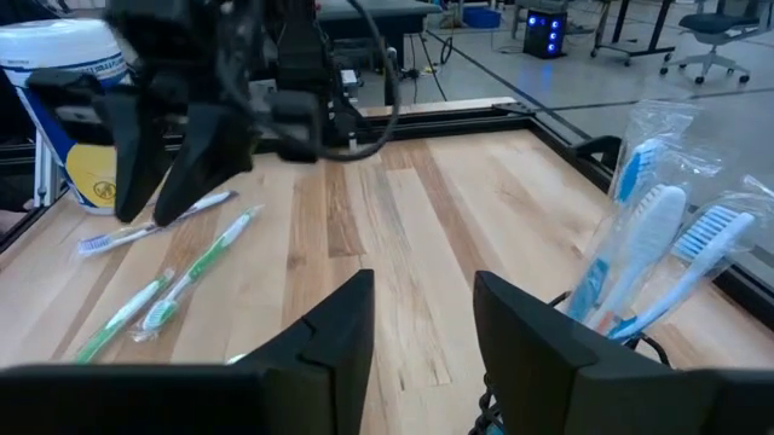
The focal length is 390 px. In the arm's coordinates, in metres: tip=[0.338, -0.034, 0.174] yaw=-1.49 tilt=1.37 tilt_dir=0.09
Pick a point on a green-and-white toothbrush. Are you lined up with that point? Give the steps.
Green-and-white toothbrush: pixel (162, 312)
Going straight down, the gripper lands: below the image
Offset right in the image ≈ -0.219 m
Offset up in the image ≈ 0.167 m
Image right, in the arm's axes = (cos(yaw), sin(yaw)) = (cos(-1.49), sin(-1.49)) = (0.081, -0.997)
Image up, in the arm's axes = (-sin(yaw), cos(yaw)) = (0.997, 0.081)
Move = offset right × image right + offset up × image up = -0.219 × (0.081, -0.997) + 0.167 × (0.997, 0.081) = (0.149, 0.232) m
New position = tip + move = (0.338, -0.034) + (0.149, 0.232) = (0.487, 0.198) m
Length of the move = √(0.149² + 0.232²) = 0.276 m
Lined up (within 0.02 m)? 0.276 ≥ 0.02, so no
